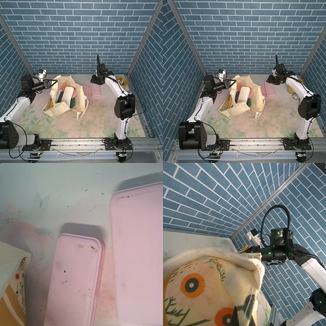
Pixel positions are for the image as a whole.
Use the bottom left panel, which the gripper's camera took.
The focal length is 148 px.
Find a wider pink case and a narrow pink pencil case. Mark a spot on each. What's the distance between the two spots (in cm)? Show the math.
Wider pink case: at (146, 259), depth ≈ 21.6 cm
Narrow pink pencil case: at (75, 291), depth ≈ 25.9 cm
Offset in the image plane ≈ 11.7 cm
Depth offset = 25.9 - 21.6 = 4.3 cm
Straight-line distance = √(offset in the image plane² + depth offset²) = √(11.7² + 4.3²) = 12.5 cm
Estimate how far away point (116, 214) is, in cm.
23.6
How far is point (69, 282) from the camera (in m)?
0.263
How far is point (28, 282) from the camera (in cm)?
34.0
